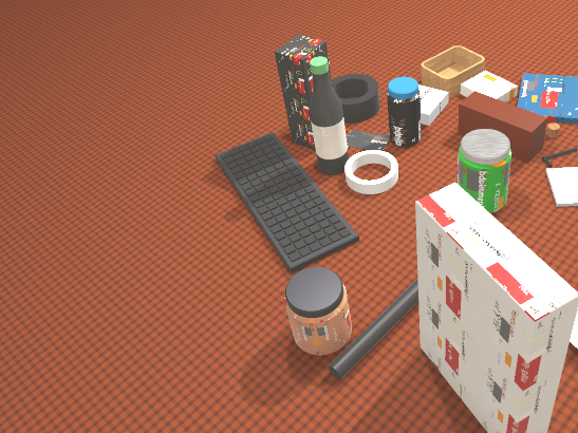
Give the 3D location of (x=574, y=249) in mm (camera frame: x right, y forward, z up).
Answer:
(452, 975, -53)

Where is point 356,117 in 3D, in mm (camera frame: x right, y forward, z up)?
(140, 1294, 204)

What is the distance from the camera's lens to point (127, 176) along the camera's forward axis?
4.246 ft

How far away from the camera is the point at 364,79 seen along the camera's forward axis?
132.7cm

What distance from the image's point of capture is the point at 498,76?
1.30 meters

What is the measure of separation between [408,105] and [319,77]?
0.622 feet

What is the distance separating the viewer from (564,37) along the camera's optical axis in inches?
55.59

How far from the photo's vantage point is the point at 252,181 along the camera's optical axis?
1.20 meters

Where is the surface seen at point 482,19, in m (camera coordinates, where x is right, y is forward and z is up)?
(0.479, 1.526, 0.489)

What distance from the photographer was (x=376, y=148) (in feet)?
4.04

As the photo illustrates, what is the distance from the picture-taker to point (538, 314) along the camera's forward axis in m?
0.57

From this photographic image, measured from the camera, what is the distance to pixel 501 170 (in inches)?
39.02

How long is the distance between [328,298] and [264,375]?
15.4 cm

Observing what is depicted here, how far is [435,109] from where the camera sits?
1257mm
